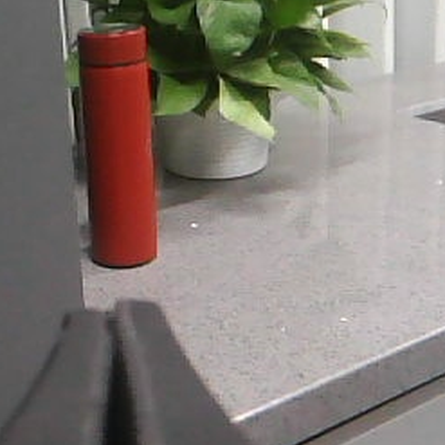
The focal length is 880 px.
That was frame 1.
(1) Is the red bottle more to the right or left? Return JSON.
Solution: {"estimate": "left"}
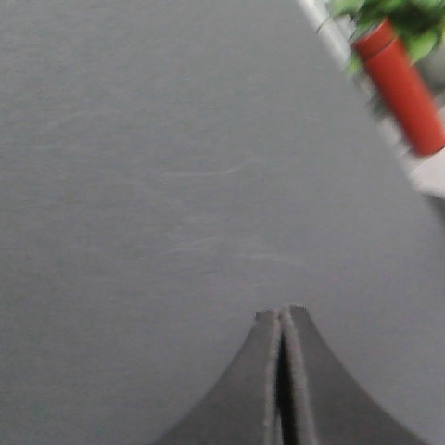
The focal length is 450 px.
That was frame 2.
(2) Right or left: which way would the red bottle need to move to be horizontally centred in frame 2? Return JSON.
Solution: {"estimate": "left"}
